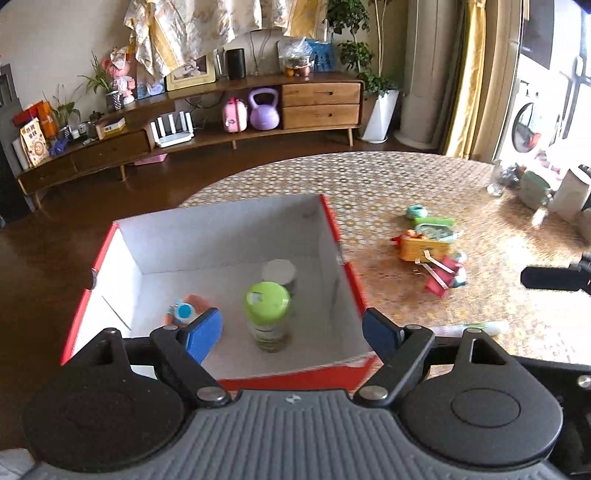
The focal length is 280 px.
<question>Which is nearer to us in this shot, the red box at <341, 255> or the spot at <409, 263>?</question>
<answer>The red box at <341, 255>.</answer>
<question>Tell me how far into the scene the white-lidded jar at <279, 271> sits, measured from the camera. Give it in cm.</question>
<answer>~29.2 centimeters.</answer>
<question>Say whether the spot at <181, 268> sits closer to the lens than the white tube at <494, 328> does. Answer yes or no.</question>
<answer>No.</answer>
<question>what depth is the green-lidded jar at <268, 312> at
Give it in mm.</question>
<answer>~242 millimeters.</answer>
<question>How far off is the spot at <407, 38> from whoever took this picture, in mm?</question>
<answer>~1366 millimeters.</answer>
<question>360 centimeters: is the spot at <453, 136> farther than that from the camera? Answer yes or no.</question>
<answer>No.</answer>
